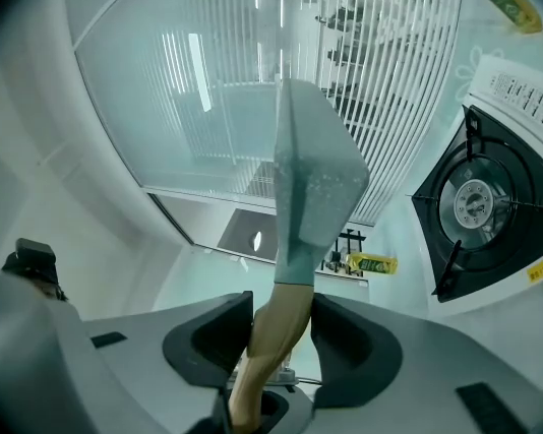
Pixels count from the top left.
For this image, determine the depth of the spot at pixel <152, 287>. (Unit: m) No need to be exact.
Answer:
1.72 metres.
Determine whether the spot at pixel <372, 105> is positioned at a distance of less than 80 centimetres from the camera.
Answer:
Yes.
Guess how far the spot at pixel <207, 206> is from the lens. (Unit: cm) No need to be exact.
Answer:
215 centimetres.
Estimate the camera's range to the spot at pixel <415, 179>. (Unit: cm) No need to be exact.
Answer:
34 centimetres.
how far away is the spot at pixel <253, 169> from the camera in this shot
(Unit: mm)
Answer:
669 millimetres.
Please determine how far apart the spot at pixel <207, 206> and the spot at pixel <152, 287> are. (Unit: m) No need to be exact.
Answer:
1.39 metres.
